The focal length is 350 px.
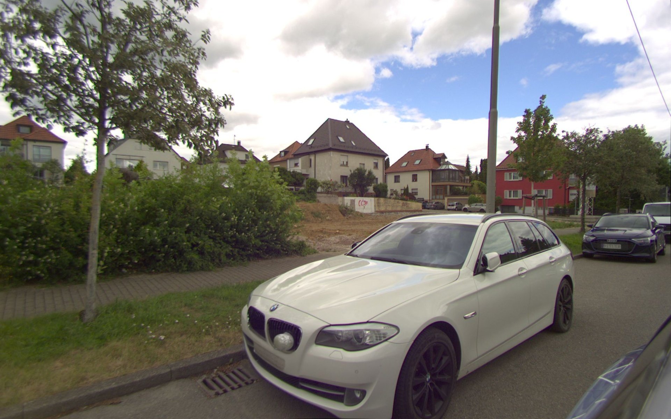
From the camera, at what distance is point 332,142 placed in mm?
47530

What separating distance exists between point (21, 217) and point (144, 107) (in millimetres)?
3640

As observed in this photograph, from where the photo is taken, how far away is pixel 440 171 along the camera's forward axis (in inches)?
2645

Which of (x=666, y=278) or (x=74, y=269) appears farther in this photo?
(x=666, y=278)

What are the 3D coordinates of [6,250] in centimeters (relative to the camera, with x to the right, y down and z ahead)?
(-517, 69, 553)

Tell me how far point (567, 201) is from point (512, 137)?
42189 millimetres

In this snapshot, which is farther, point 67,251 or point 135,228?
point 135,228

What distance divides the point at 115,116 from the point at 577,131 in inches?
776

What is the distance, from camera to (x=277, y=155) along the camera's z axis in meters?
64.4

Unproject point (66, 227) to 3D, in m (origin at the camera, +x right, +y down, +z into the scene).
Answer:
(-4.41, 0.35, 5.79)

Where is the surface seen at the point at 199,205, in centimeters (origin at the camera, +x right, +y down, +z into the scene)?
(-303, -1, 800)

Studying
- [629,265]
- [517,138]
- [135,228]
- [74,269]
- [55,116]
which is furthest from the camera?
[517,138]

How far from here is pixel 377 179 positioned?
53.5m

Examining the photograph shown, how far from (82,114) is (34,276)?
3.41m

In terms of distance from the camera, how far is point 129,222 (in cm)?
680

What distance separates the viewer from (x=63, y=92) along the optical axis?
4.13m

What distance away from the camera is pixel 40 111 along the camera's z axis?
4.14m

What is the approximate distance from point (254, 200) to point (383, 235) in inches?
180

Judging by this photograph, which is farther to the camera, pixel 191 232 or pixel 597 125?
pixel 597 125

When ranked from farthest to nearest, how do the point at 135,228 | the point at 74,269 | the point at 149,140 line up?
1. the point at 149,140
2. the point at 135,228
3. the point at 74,269

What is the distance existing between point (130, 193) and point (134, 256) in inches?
49.9

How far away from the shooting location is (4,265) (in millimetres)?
5420

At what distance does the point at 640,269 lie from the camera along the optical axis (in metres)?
8.68
